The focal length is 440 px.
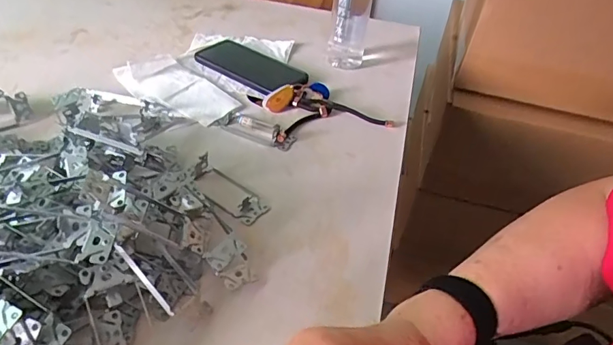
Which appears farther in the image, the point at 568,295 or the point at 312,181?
the point at 312,181

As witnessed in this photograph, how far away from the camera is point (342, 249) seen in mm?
420

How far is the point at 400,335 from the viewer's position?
292 mm

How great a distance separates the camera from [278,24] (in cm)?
83.5

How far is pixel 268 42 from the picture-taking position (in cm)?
70.9

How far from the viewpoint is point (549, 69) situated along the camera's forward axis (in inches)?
27.62

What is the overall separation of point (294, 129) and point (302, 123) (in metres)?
0.019

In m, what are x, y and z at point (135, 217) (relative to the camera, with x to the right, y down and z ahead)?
(-0.138, 0.036, 0.360)

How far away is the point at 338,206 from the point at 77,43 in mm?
481

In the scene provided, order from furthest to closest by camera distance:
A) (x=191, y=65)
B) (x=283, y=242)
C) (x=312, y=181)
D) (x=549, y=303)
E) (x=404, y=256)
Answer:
1. (x=404, y=256)
2. (x=191, y=65)
3. (x=312, y=181)
4. (x=283, y=242)
5. (x=549, y=303)

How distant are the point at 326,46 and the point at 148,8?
32.9 cm

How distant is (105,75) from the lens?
0.600 metres

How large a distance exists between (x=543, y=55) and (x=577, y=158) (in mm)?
217

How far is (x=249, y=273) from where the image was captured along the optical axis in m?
0.379

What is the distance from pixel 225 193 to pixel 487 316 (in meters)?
0.264

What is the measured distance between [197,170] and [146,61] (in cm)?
24.5

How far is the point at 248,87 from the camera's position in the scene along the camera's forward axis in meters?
0.607

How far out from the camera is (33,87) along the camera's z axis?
22.40 inches

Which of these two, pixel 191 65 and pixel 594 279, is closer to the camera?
pixel 594 279

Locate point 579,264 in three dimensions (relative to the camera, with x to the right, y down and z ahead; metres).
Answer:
(0.203, 0.069, 0.331)

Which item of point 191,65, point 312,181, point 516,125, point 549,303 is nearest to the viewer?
point 549,303

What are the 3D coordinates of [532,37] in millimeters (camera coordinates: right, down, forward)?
(349, -208, 684)

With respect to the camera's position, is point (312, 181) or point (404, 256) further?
point (404, 256)
